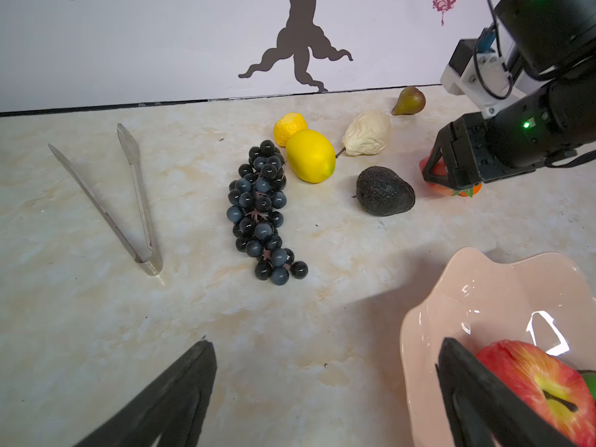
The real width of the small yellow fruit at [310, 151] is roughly 60 mm.
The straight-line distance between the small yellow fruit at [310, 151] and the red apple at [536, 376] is 289 mm.
